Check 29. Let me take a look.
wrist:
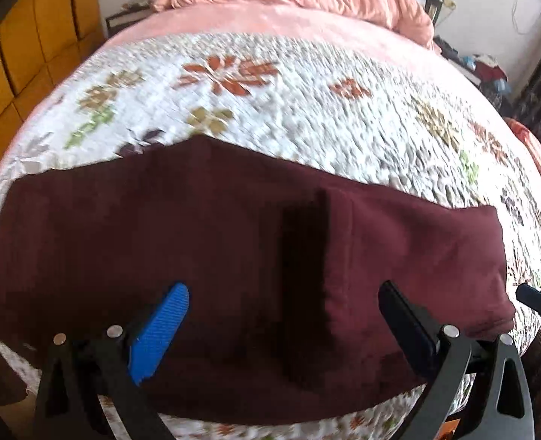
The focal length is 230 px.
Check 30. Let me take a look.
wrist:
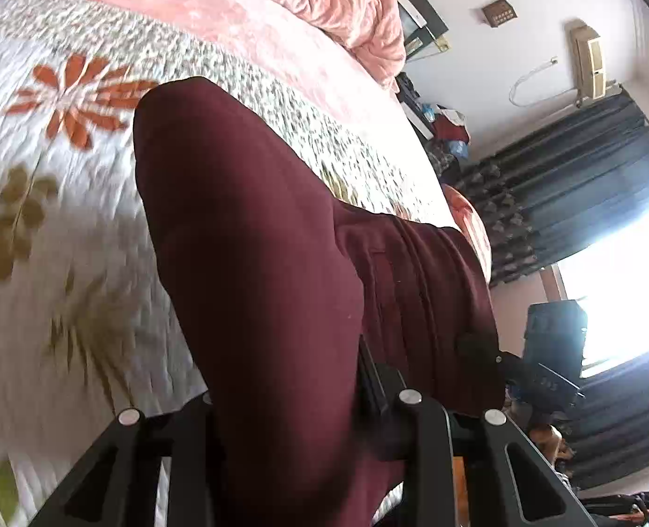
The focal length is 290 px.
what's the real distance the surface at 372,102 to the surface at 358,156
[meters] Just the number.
0.44

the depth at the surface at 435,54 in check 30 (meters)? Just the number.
1.50

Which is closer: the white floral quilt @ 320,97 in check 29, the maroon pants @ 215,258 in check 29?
maroon pants

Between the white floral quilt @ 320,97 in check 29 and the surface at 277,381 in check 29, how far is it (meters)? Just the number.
0.32

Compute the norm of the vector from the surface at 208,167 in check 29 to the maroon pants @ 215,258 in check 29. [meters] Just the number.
0.08

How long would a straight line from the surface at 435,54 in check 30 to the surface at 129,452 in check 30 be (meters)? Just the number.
2.26

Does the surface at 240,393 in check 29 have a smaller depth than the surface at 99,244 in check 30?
Yes.

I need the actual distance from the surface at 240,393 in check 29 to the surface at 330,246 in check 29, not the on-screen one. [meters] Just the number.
0.12

